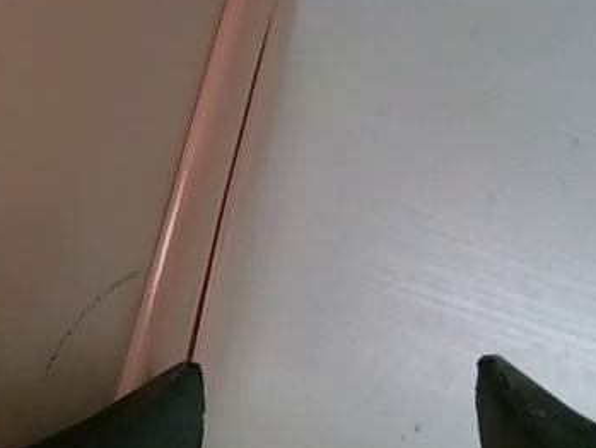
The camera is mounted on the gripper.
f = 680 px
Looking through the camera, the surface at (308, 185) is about 29.5 cm away.
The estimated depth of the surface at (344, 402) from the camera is 26.6 cm.
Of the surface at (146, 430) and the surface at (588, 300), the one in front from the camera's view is the surface at (146, 430).
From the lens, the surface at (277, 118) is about 30.6 cm away.
